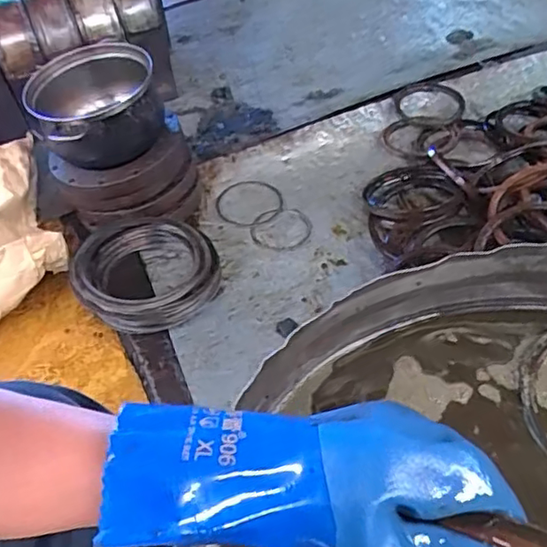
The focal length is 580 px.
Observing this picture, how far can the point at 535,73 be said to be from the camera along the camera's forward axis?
4.469 ft

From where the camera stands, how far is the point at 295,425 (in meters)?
0.299

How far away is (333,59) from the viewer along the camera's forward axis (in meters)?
1.526

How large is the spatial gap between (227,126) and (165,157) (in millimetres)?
276

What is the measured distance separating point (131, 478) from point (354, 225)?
33.21 inches

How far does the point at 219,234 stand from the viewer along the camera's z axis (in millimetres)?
1061

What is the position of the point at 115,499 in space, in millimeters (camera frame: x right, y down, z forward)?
(-77, 110, 283)

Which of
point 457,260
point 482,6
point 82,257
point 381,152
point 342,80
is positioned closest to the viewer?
point 457,260

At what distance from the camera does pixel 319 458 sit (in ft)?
0.939

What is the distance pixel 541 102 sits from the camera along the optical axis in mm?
1270

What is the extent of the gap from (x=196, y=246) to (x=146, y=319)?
0.484ft

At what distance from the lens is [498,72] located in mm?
1362

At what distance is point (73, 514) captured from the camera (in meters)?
0.310

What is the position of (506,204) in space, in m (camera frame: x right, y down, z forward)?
(0.395, -0.118, 0.992)

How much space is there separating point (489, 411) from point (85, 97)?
890 millimetres

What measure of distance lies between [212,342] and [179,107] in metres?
0.690

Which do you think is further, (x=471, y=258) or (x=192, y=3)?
(x=192, y=3)

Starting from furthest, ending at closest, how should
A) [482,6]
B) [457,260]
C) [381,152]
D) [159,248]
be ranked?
[482,6] > [381,152] > [159,248] > [457,260]

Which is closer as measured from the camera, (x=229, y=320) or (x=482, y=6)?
(x=229, y=320)

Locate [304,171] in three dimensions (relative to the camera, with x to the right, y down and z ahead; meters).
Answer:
(0.063, -0.204, 1.165)

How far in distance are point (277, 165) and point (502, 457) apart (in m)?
0.802

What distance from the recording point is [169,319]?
890 mm
